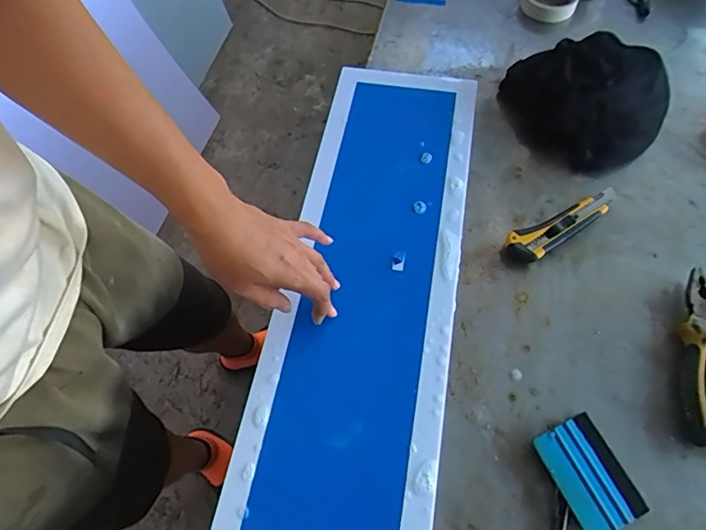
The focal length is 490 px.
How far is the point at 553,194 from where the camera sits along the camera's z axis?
0.630 meters

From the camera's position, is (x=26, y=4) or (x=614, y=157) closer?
(x=26, y=4)

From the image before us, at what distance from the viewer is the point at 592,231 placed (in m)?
0.590

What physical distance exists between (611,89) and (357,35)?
1.359 metres

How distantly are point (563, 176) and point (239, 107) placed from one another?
4.375ft

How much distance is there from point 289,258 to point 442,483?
26.2 centimetres

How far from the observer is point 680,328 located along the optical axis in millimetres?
522

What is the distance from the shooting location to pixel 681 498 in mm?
460

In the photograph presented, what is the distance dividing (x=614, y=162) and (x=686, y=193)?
9.3 centimetres

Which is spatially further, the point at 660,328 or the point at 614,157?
the point at 614,157

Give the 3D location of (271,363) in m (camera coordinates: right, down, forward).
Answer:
(-0.089, 0.106, 0.529)

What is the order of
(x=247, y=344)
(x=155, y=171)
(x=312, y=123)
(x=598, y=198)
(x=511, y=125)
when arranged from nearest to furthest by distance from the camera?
(x=155, y=171), (x=598, y=198), (x=511, y=125), (x=247, y=344), (x=312, y=123)

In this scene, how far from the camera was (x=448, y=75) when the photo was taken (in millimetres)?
736

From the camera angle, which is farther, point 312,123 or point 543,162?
point 312,123

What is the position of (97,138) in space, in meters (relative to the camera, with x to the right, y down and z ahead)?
(-0.194, -0.096, 0.373)

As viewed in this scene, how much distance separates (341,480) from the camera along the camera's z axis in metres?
0.646

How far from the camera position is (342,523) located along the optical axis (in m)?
0.621

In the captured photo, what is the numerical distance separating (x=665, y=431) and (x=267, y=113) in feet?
5.048

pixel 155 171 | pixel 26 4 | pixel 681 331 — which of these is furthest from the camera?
pixel 681 331

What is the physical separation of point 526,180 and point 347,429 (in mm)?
413

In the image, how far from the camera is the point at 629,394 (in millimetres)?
507

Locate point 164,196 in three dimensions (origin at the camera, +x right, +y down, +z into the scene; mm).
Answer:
(-156, -57, 405)

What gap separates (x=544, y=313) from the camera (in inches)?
21.50
